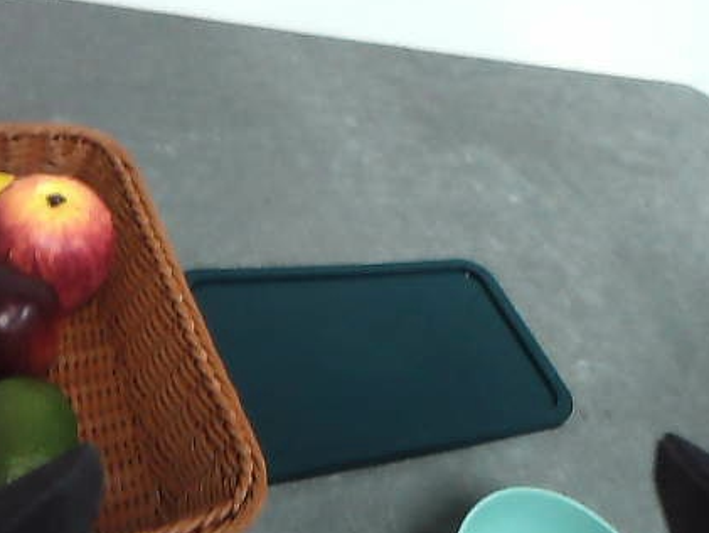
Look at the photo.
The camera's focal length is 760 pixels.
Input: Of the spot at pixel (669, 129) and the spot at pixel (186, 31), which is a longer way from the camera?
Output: My answer is the spot at pixel (669, 129).
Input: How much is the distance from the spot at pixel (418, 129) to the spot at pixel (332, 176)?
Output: Somewhere around 6.1 inches.
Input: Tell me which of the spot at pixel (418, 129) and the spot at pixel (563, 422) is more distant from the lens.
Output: the spot at pixel (418, 129)
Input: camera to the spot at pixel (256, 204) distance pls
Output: Estimated at 24.0 inches.
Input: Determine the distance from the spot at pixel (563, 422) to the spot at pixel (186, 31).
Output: About 20.5 inches.
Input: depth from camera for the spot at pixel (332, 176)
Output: It's 26.5 inches away.
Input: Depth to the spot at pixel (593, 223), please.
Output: 30.2 inches, roughly.
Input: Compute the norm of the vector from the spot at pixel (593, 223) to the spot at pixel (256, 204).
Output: 14.0 inches
